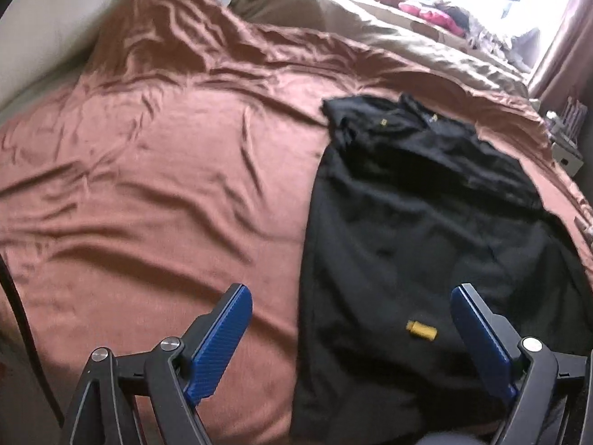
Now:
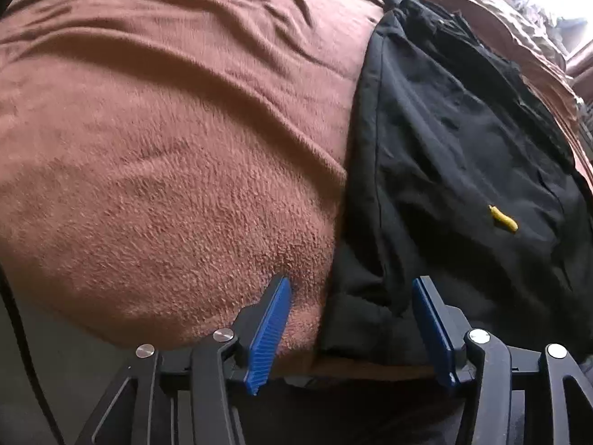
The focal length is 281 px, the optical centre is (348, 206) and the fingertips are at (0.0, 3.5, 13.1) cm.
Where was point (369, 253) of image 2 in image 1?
[309, 385]
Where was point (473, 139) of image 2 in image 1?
[410, 255]
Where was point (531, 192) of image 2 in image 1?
[476, 277]
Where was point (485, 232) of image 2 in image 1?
[401, 351]
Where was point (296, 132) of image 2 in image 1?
[261, 314]
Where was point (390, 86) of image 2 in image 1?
[326, 246]
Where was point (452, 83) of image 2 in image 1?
[388, 207]
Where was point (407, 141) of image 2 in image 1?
[336, 300]
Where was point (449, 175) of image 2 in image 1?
[368, 319]
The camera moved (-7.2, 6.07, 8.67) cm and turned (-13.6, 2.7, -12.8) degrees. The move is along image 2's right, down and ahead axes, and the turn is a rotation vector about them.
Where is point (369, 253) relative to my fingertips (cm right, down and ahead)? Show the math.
Match in image 1: (309, 385)
Lens distortion: too large to triangulate
Estimated depth ≈ 12.7 cm
Right of the camera = (x - centre x) * depth / focal length = (369 - 348) * 12.7 / 281 = 0.9 cm
Down from the camera = (y - centre y) * depth / focal length = (253 - 206) * 12.7 / 281 = 2.1 cm
Offset = (right, down, depth) - fingertips = (0.9, 2.1, 12.7) - (0.0, 3.5, 13.1) = (0.9, -1.4, -0.4) cm
Would closing now pinch that exact spot? maybe
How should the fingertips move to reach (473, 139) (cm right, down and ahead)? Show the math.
Match in image 1: (410, 255)
Lens distortion: too large to triangulate
Estimated depth ≈ 25.0 cm
Right of the camera ≈ 12.3 cm
Down from the camera ≈ -6.6 cm
Offset = (right, down, depth) - fingertips = (12.3, -6.6, 25.0) - (0.0, 3.5, 13.1) = (12.3, -10.1, 11.9) cm
Would closing now pinch that exact spot? no
